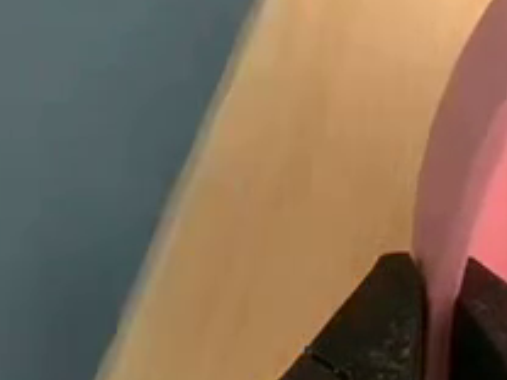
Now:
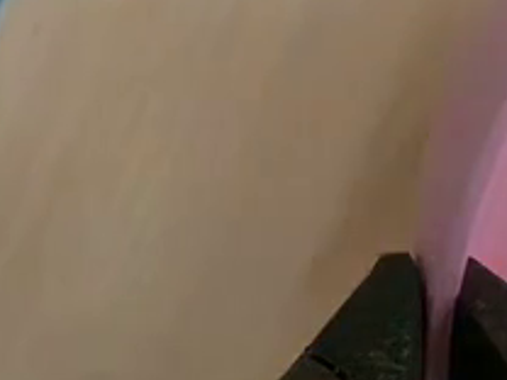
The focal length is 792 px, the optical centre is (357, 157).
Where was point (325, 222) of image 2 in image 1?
hidden
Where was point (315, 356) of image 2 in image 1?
on the gripper
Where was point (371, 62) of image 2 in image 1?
hidden
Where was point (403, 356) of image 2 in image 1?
on the gripper
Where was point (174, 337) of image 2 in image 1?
out of view
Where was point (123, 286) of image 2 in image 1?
out of view
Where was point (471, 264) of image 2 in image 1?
on the gripper
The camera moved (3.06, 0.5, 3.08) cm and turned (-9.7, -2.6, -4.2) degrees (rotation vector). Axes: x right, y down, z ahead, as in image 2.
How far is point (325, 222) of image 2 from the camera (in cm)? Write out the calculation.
Same point in image 1: hidden, so can't triangulate
Estimated depth ≈ 16.9 cm
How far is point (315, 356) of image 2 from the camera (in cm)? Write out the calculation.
Same point in image 1: it moves with the camera, so can't triangulate
Estimated depth ≈ 7.4 cm
